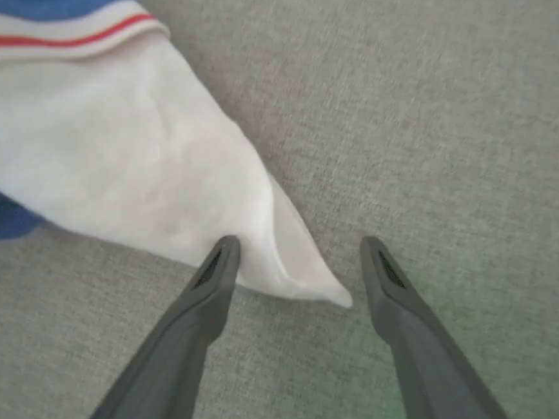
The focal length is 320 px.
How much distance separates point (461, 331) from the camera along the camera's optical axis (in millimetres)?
96

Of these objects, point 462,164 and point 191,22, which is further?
point 191,22

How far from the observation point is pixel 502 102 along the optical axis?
0.373 ft

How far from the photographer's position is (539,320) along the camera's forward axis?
9.3 cm

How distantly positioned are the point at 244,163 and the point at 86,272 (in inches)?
2.73

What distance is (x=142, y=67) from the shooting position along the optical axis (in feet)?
0.348

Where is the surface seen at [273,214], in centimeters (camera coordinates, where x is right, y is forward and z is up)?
(-0.2, 10.0, -0.2)

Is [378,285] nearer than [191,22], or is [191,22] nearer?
[378,285]

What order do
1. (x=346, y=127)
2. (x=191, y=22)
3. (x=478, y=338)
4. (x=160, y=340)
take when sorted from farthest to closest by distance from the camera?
(x=191, y=22) > (x=346, y=127) > (x=478, y=338) > (x=160, y=340)

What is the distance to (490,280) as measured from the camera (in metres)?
0.098

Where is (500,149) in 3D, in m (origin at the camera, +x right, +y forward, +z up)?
(0.079, 0.108, 0.022)

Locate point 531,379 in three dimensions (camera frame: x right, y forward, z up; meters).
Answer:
(0.076, 0.090, -0.052)

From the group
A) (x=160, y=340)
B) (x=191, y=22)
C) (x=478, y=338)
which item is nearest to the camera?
(x=160, y=340)

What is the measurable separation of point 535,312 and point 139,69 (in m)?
0.149

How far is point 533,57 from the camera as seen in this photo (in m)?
0.118

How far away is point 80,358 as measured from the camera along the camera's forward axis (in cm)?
11.1

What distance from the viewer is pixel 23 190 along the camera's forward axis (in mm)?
89

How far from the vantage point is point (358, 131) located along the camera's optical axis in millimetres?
116

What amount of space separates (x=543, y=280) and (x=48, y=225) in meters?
0.173

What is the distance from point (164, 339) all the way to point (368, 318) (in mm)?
61

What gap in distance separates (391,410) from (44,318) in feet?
0.394

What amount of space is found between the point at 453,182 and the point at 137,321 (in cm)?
11.8

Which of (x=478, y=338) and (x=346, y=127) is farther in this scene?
(x=346, y=127)
